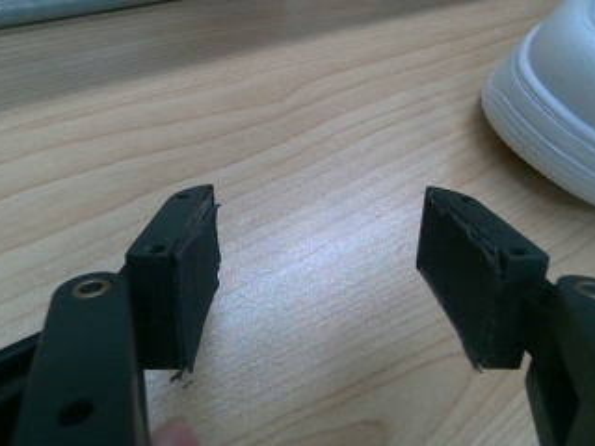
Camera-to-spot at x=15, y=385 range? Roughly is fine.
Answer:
Around 7 cm
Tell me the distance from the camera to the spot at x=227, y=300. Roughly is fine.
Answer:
Around 13 cm
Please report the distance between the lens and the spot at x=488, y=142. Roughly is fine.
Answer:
Around 19 cm
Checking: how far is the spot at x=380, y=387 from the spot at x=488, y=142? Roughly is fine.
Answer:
Around 13 cm
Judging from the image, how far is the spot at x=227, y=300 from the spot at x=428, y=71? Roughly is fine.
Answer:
Around 16 cm
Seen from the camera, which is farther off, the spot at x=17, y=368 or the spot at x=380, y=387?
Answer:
The spot at x=380, y=387
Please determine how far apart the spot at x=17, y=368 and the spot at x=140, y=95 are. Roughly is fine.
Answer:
Around 12 cm
